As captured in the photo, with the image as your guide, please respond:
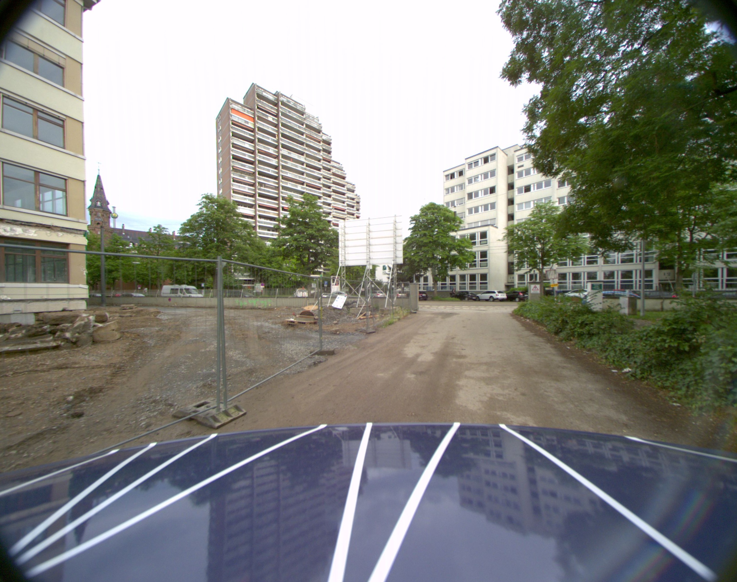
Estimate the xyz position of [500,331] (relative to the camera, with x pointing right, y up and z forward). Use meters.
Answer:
(5.08, -1.44, 10.03)

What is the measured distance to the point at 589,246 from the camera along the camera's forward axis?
8.85m

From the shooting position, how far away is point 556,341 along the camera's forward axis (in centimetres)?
785

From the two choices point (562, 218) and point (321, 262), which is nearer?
point (562, 218)

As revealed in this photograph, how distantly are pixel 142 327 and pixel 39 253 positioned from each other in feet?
49.1

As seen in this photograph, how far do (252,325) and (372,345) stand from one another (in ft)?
25.3

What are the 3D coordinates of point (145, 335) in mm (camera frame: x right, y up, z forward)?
(-9029, -1677, 10407)

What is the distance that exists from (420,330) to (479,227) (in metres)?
37.9

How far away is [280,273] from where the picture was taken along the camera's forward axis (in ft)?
156

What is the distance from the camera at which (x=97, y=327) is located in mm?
8455

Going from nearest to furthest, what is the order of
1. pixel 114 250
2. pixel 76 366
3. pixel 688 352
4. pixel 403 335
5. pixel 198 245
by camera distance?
pixel 688 352 → pixel 76 366 → pixel 403 335 → pixel 198 245 → pixel 114 250

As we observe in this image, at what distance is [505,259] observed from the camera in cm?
4568

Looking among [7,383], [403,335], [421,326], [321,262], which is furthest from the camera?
[321,262]

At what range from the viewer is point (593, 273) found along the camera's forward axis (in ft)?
133

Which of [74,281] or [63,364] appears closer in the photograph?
[63,364]

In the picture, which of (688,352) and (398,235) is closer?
(688,352)

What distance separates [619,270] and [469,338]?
1695 inches

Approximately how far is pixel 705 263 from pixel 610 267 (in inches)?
382

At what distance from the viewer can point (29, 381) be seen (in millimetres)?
4921

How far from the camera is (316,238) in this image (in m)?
25.3

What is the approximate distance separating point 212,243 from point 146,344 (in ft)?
80.9

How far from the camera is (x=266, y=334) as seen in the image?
10486 millimetres

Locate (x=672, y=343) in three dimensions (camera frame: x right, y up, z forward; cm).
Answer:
(420, -69, 360)
